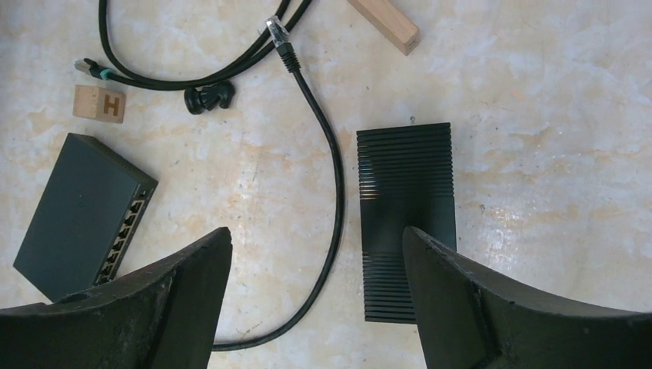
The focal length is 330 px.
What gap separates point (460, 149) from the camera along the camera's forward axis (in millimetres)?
249

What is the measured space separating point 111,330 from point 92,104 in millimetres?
324

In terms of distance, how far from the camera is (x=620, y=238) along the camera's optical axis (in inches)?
8.69

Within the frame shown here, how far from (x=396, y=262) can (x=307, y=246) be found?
0.264ft

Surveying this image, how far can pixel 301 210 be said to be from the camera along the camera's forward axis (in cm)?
28.4

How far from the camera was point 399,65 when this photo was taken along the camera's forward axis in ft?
0.857

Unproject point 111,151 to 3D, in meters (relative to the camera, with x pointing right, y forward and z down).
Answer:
(-0.215, 0.330, -0.035)

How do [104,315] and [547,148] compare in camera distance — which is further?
[547,148]

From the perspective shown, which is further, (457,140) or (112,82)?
(112,82)

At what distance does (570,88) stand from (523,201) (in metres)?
0.084

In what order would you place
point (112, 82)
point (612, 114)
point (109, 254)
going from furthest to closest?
point (112, 82) → point (109, 254) → point (612, 114)

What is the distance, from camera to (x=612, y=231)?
22.2 centimetres

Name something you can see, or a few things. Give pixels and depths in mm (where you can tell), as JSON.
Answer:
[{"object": "switch", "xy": [77, 208], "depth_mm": 321}, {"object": "clear plug", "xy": [275, 28]}]

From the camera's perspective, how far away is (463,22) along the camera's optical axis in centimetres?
24.8

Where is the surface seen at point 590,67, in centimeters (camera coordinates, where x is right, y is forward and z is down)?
(18.1, 22.6, -8.2)

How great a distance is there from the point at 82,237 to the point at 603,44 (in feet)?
1.508

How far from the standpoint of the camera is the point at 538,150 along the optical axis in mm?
234

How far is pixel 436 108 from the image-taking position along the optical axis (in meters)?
0.254
